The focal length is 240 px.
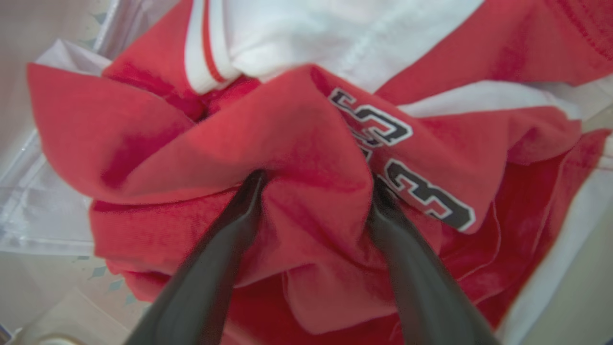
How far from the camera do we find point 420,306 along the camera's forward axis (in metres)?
0.057

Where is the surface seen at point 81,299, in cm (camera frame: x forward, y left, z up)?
(11.9, 12.3, -7.4)

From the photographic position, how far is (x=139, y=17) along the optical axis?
10.3cm

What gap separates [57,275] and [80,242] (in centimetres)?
1.9

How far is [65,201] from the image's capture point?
0.373ft

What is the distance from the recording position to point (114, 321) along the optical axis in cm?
12.5

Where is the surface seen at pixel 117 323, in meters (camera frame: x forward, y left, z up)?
(0.125, 0.109, -0.091)

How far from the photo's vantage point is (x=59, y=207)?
11.2cm

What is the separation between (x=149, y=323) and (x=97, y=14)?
4.62 inches

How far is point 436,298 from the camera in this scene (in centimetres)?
5.6

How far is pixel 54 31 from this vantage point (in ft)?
0.270

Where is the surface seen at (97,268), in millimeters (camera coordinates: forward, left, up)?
(130, 123, -61)

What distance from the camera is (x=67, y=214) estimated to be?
11.6 cm

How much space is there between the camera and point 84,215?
12.1cm
